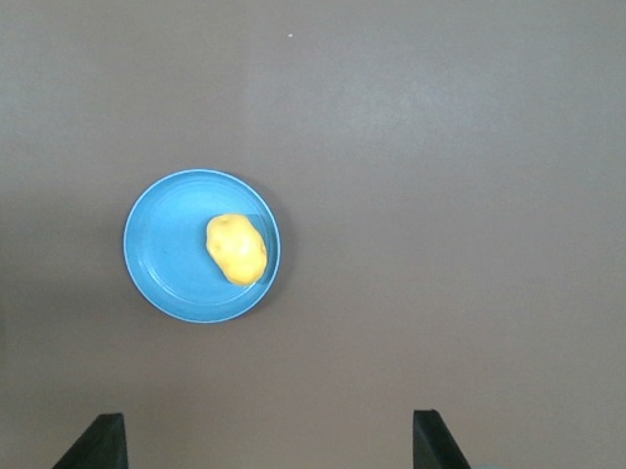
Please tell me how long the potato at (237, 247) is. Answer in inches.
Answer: Approximately 3.7 in.
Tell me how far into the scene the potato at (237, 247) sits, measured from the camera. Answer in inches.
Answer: Approximately 23.2 in.
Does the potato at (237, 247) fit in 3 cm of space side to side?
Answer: No.
